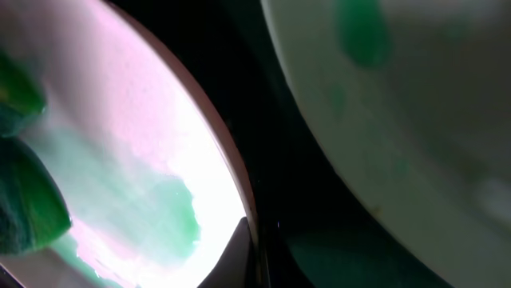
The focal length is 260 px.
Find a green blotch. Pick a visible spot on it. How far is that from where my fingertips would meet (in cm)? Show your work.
Where the fingertips would meet: at (252, 238), depth ~ 9.5 cm
Green blotch: at (363, 36), depth ~ 6.6 cm
Forward = object depth - fingertip depth = 6.6 - 9.5 = -2.9 cm
Right of the fingertips ~ 2.8 cm
Down from the fingertips ~ -6.2 cm
Straight-line distance = sqrt(forward**2 + right**2 + down**2) = sqrt((-2.9)**2 + 2.8**2 + (-6.2)**2) = 7.4 cm
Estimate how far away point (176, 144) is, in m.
0.091
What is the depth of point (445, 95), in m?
0.065
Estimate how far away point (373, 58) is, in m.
0.067
